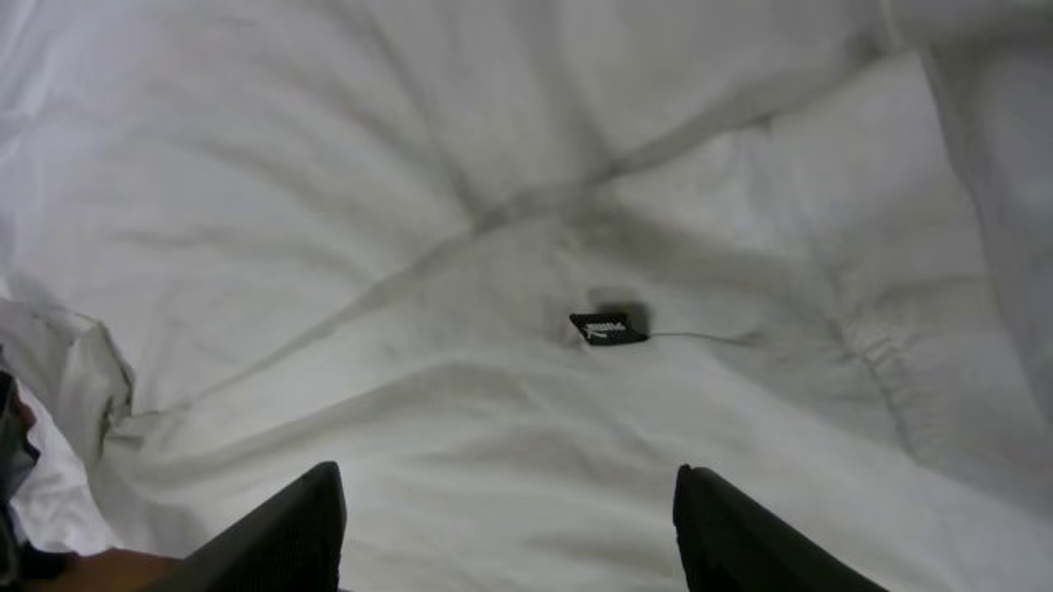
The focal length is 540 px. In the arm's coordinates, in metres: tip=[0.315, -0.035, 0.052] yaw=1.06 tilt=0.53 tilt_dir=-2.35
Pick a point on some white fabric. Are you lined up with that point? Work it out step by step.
White fabric: at (331, 188)
Going straight down, the gripper lands at: (635, 362)
Gap right in the image: about -0.116 m
Gap up in the image: about 0.042 m
Image right, in the arm's axes = (cos(yaw), sin(yaw)) = (cos(1.06), sin(1.06)) = (0.489, 0.872)
Image up, in the arm's axes = (-sin(yaw), cos(yaw)) = (-0.872, 0.489)
Move = gap right * image right + gap up * image up = -0.116 * (0.489, 0.872) + 0.042 * (-0.872, 0.489) = (-0.093, -0.081) m
New position = tip + move = (0.315, -0.035) + (-0.093, -0.081) = (0.222, -0.116) m
Distance to move = sqrt((-0.093)^2 + (-0.081)^2) = 0.123 m
Lined up (within 0.02 m)? 0.123 >= 0.02, so no
